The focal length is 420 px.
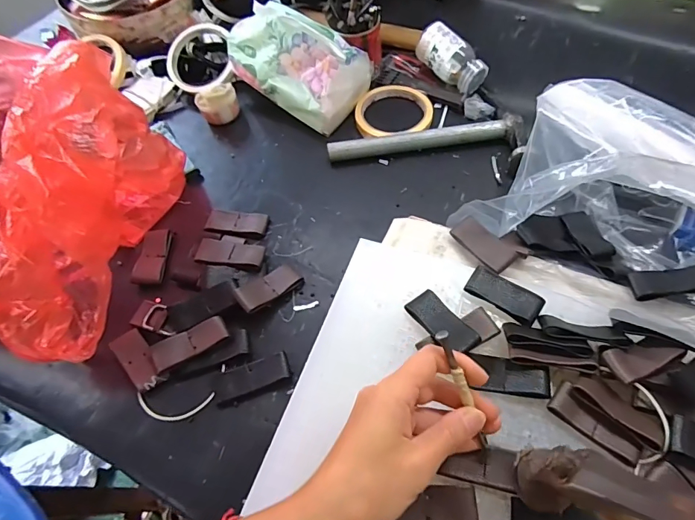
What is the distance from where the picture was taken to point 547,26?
19.45 inches

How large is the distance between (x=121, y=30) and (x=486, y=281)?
56.6 centimetres

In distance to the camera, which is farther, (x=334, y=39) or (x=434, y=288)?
(x=334, y=39)

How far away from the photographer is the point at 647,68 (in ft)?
1.498

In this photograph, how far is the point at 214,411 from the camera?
355 millimetres

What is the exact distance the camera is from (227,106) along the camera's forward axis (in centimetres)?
52.9

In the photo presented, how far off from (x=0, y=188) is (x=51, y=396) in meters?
0.178

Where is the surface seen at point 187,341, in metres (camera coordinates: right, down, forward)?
(-0.138, 0.072, 0.380)

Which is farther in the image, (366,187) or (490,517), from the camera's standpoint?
(366,187)

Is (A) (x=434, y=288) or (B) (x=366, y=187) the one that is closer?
(A) (x=434, y=288)

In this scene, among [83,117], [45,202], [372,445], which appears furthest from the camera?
[83,117]

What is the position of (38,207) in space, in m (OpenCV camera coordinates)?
(-0.208, -0.035, 0.307)

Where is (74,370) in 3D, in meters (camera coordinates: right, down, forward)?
(-0.234, 0.096, 0.386)

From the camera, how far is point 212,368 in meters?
0.374

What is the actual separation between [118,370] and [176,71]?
1.266 feet

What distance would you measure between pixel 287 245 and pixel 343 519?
0.278 meters

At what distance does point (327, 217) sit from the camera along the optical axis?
459 millimetres

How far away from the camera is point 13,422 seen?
3.648 feet

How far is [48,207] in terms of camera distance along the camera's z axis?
1.027 ft

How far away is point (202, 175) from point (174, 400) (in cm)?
25.4

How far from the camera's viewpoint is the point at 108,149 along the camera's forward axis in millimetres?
329

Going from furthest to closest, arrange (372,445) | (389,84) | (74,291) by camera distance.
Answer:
(389,84) → (74,291) → (372,445)

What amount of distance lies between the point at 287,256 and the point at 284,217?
0.050 meters
